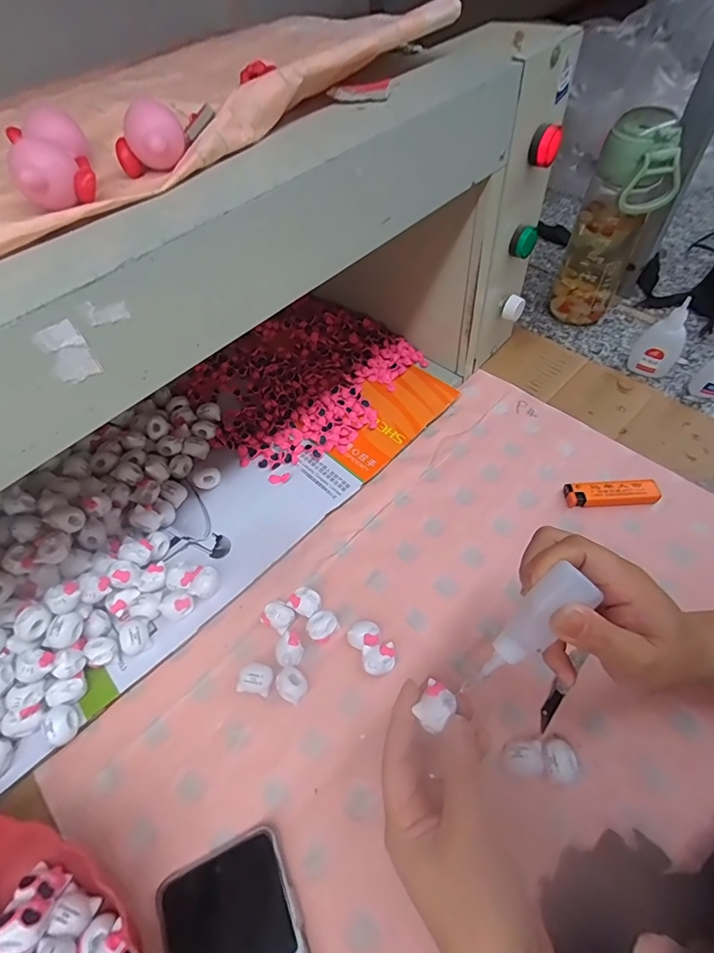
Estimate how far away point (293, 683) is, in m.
0.328
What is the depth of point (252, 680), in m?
0.329
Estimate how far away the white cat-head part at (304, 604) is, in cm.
37.0
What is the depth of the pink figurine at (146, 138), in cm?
22.8
